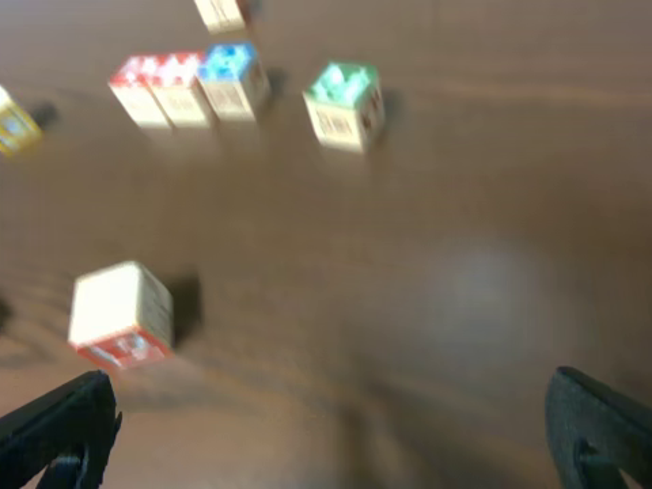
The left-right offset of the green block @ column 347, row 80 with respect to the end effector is 1 centimeter right.
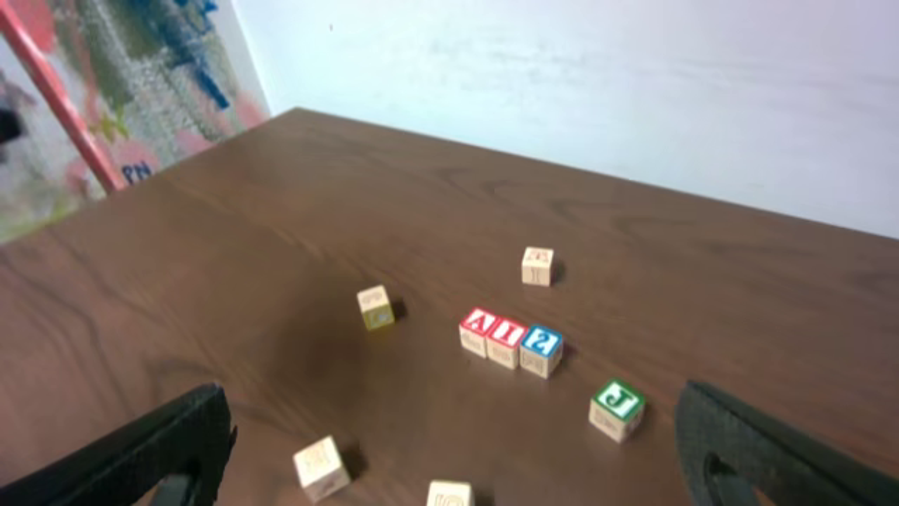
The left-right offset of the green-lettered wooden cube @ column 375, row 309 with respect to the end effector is 7 centimeters left.
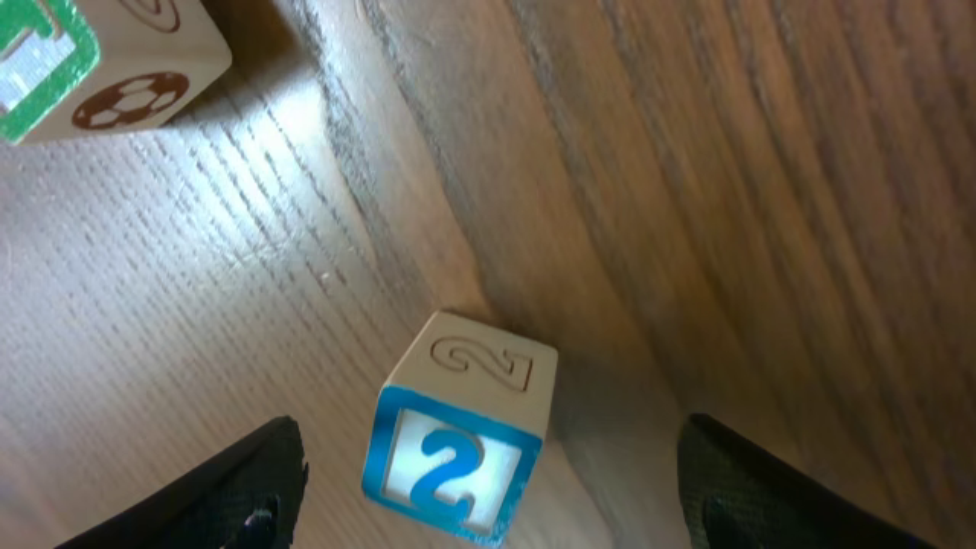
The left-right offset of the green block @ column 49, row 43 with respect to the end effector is 7 centimeters left.
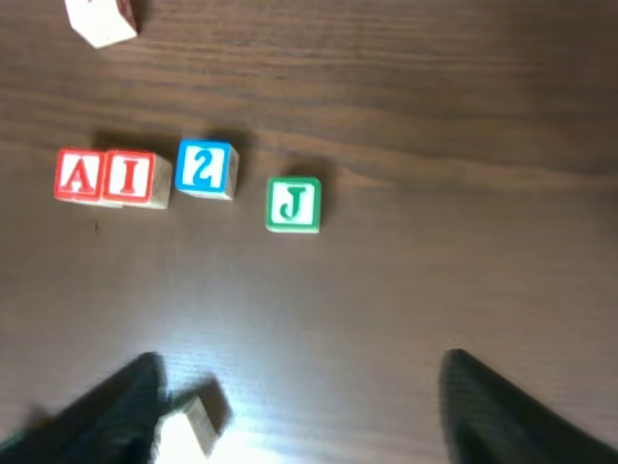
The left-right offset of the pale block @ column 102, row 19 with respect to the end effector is 12 centimeters left.
